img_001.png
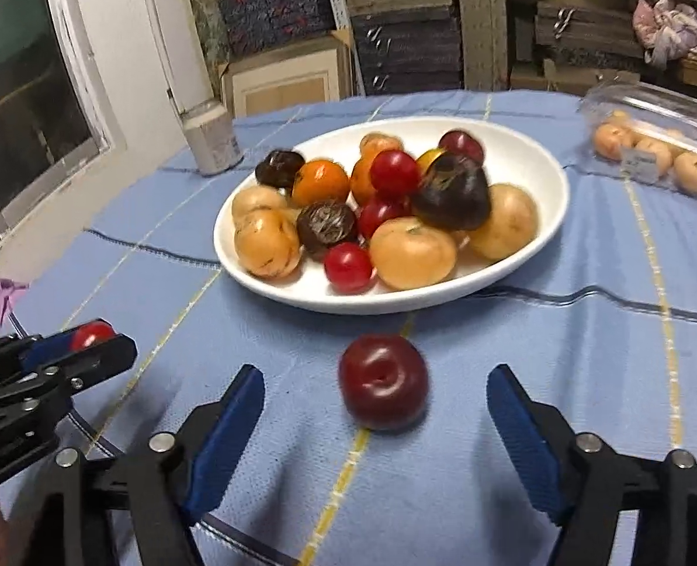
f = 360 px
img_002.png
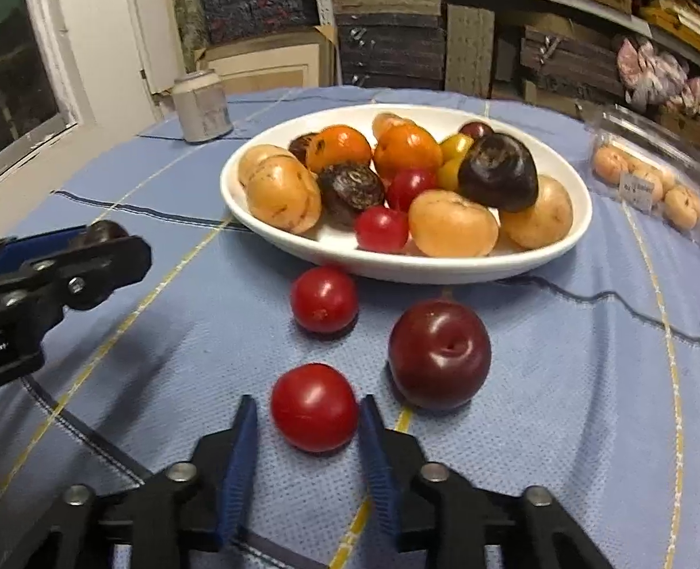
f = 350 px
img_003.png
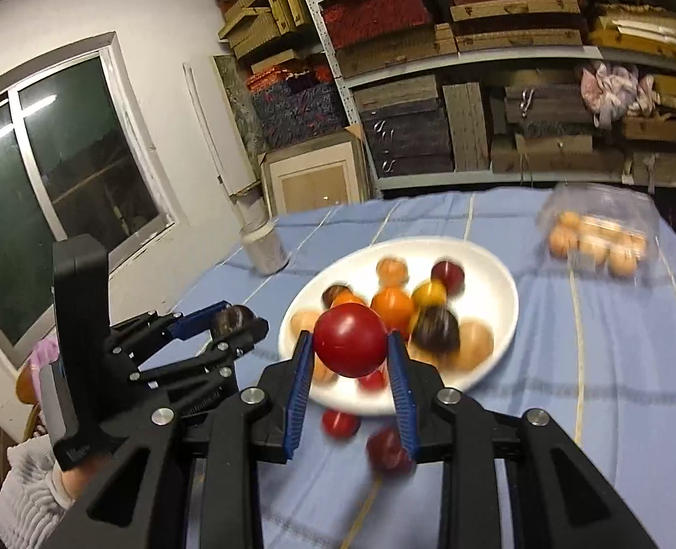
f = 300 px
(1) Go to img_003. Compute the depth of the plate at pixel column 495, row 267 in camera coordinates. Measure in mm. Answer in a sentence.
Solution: The depth at the plate at pixel column 495, row 267 is 302 millimetres.
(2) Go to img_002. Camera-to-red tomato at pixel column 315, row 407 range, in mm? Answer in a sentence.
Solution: The distance from the camera to the red tomato at pixel column 315, row 407 comes out to 111 millimetres.
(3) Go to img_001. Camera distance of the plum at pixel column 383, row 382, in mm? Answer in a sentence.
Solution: The plum at pixel column 383, row 382 is at a depth of 133 millimetres.
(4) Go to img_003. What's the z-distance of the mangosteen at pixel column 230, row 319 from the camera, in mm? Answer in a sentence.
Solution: Measured from the camera, the mangosteen at pixel column 230, row 319 is 222 millimetres away.
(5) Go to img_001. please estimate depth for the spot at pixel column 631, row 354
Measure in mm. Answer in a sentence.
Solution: The range from the camera to the spot at pixel column 631, row 354 is 139 millimetres.
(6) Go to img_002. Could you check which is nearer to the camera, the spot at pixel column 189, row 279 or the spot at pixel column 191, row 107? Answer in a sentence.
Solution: Comparing the spot at pixel column 189, row 279 and the spot at pixel column 191, row 107, the smaller distance from the camera belongs to the spot at pixel column 189, row 279.
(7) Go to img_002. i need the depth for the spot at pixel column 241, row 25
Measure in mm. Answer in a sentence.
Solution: The camera sees the spot at pixel column 241, row 25 at a depth of 1196 millimetres.
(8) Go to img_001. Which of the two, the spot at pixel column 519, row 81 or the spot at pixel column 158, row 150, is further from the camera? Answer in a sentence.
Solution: Checking the spot at pixel column 519, row 81 against the spot at pixel column 158, row 150, the farther from the camera turns out to be the spot at pixel column 158, row 150.
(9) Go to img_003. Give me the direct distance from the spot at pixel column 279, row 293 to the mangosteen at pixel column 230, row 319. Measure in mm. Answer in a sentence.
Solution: The spot at pixel column 279, row 293 and the mangosteen at pixel column 230, row 319 are 251 millimetres apart.
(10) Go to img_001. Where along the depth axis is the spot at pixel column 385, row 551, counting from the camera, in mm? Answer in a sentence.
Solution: The camera sees the spot at pixel column 385, row 551 at a depth of 112 millimetres.
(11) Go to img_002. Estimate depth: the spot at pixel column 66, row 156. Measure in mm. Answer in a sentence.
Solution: The depth at the spot at pixel column 66, row 156 is 934 millimetres.
